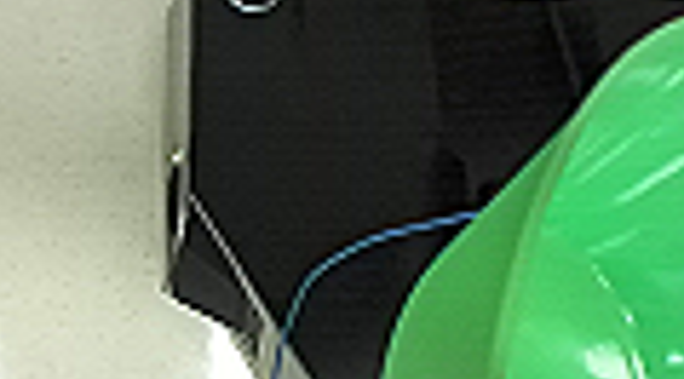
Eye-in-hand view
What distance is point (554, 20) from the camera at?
23.8 in

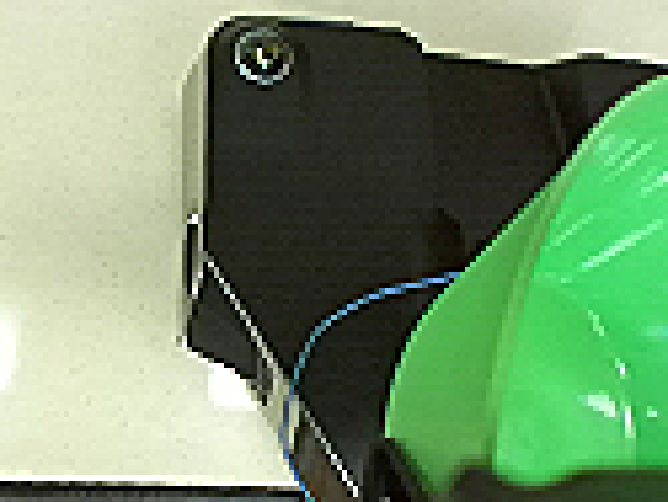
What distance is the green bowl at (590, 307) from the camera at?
7.9 in

